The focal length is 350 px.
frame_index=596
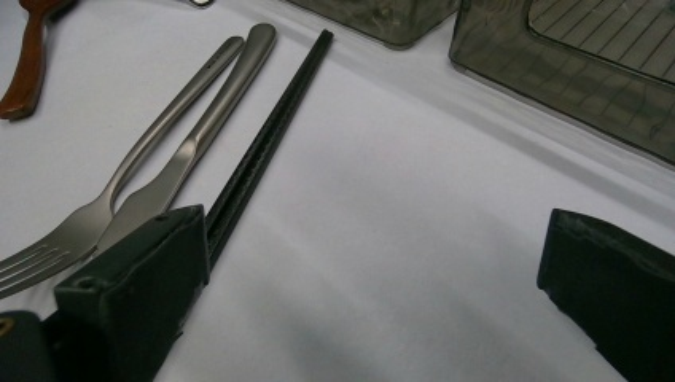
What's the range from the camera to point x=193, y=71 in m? 0.207
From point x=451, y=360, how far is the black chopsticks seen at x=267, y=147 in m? 0.115
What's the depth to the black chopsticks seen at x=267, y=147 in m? 0.163
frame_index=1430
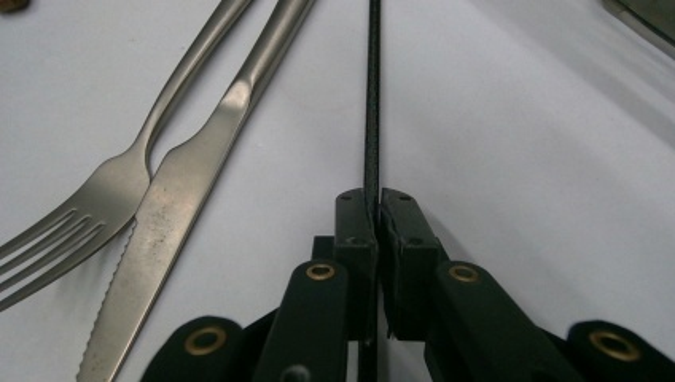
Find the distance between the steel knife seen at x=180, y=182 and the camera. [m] 0.117
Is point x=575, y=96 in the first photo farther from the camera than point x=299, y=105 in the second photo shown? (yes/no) Yes.
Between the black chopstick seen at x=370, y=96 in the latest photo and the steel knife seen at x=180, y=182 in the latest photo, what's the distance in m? 0.073
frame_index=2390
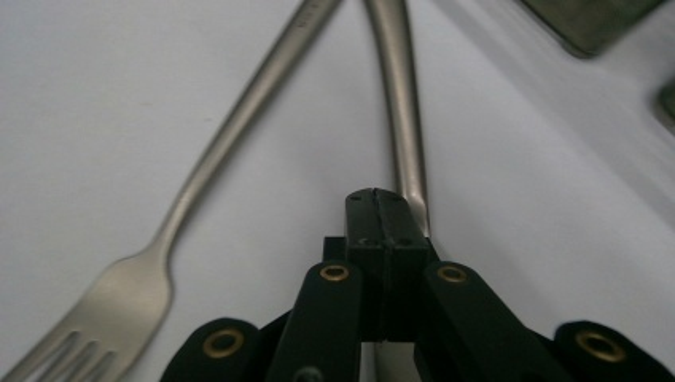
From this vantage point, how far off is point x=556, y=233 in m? 0.115
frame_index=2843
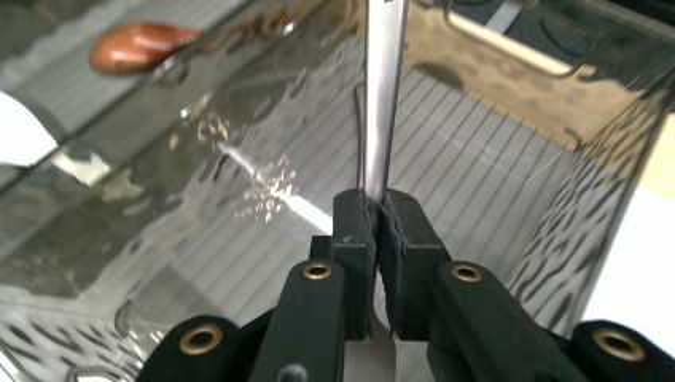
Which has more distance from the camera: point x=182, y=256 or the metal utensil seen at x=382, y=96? point x=182, y=256
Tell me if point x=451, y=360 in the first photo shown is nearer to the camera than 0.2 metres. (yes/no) Yes.
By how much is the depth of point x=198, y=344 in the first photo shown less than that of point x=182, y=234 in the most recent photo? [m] 0.072
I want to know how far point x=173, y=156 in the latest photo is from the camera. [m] 0.159
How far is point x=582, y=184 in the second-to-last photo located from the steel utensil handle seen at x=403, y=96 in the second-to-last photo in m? 0.070
